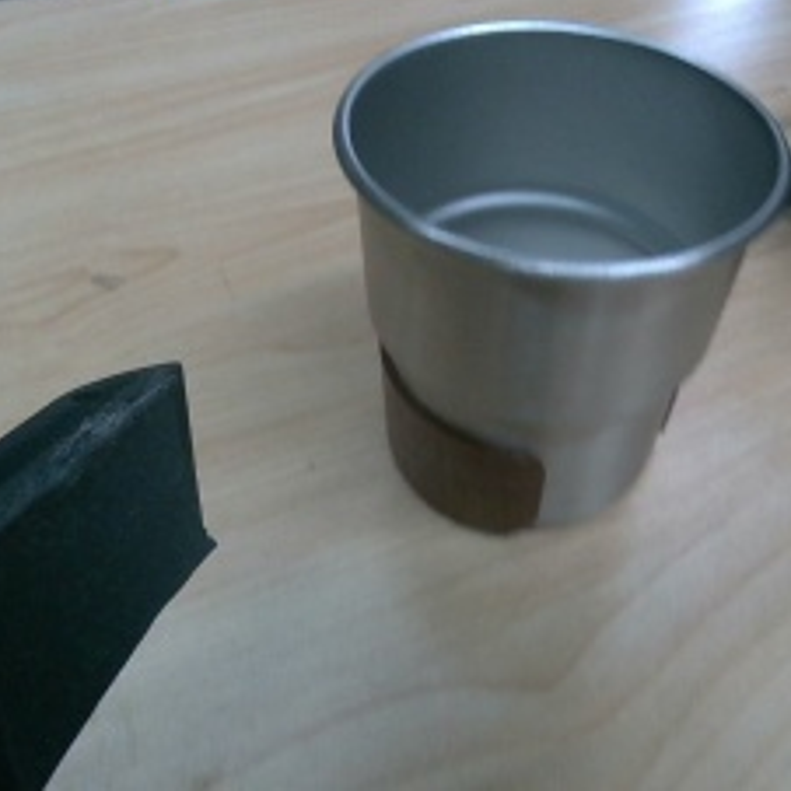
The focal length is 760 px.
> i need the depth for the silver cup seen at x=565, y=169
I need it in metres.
Somewhere near 0.180 metres.
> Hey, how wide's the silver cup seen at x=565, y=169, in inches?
It measures about 2.7 inches.
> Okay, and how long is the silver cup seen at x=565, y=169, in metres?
Around 0.102 metres, longest side.
